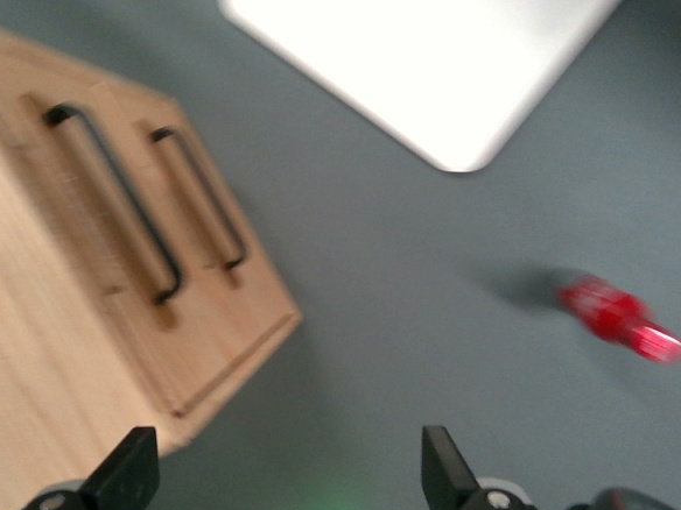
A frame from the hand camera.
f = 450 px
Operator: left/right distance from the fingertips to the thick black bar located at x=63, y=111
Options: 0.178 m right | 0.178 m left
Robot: 0.178 m left
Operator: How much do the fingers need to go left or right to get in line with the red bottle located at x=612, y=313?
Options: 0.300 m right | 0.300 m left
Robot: 0.300 m right
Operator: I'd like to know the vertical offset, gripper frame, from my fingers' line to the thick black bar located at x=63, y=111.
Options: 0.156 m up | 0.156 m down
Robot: 0.156 m up
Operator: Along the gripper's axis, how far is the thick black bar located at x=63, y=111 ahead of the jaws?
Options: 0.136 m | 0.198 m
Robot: 0.198 m
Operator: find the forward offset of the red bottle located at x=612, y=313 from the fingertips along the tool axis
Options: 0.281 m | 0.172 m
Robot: 0.281 m
